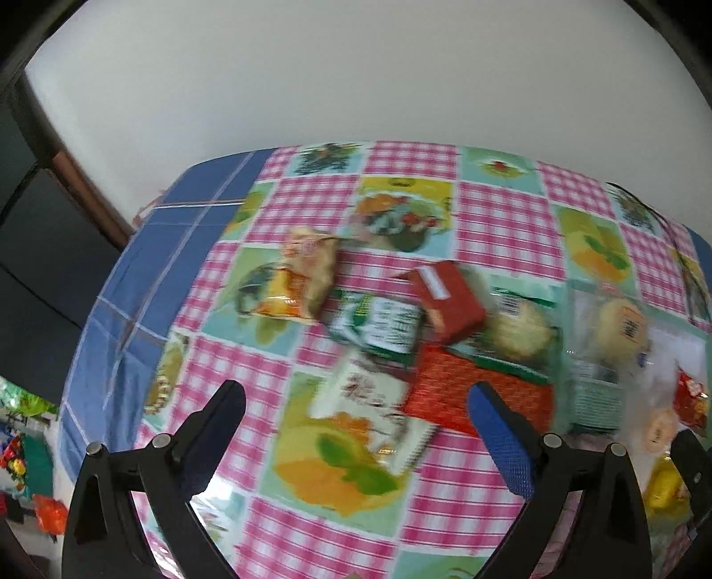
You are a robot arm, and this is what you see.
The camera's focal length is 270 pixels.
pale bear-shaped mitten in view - nope
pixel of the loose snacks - column 392, row 330
